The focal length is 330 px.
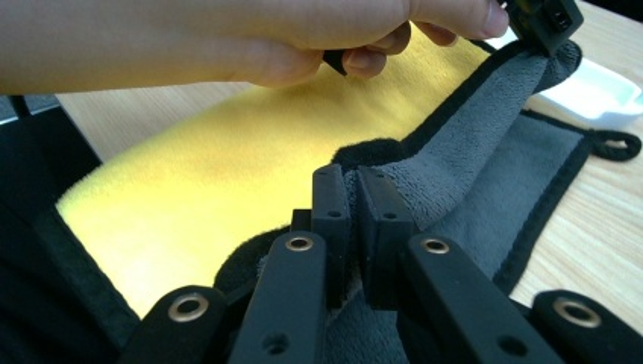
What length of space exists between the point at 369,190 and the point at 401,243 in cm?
2.0

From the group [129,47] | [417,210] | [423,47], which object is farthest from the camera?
[423,47]

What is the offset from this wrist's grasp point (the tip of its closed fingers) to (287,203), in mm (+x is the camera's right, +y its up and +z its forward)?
(-26, -5, 57)

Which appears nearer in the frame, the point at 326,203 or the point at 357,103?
the point at 326,203

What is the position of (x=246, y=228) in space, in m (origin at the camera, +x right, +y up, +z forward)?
(-0.036, -0.022, 0.157)

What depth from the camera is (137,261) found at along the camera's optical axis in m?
0.140

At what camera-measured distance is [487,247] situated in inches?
6.91

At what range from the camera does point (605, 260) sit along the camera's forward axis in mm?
180

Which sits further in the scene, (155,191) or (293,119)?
(293,119)

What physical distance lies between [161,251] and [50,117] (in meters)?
0.230

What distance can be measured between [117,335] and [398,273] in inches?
4.31

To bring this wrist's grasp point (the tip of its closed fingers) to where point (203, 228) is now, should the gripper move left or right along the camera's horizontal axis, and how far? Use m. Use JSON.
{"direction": "left", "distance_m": 0.064}

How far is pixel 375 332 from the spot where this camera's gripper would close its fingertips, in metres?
0.047

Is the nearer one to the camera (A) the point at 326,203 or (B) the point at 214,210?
(A) the point at 326,203

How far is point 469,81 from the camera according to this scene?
189mm

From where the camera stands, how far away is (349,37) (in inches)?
5.65

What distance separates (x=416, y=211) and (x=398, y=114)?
10.7 cm

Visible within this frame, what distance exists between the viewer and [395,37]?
0.559 feet

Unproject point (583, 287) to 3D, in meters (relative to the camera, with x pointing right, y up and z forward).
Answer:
(0.134, -0.054, 0.168)

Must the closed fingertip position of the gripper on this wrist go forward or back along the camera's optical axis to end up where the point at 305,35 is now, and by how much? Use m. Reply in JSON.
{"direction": "forward", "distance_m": 0.027}

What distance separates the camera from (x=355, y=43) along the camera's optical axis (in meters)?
0.148

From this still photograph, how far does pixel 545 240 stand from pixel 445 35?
0.425 feet

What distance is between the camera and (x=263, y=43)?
139mm

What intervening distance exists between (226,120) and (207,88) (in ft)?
0.179

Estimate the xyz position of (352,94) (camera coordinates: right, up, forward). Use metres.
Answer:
(0.022, 0.060, 0.228)

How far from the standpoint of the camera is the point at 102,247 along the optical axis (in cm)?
14.2

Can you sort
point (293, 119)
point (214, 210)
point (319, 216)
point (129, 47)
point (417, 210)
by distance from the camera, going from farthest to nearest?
point (293, 119), point (214, 210), point (417, 210), point (129, 47), point (319, 216)
